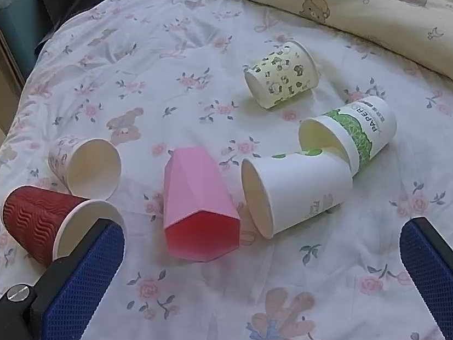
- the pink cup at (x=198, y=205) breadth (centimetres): 5.8
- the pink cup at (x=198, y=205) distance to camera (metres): 0.251
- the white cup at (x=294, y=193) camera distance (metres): 0.259
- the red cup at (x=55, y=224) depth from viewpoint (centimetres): 22.3
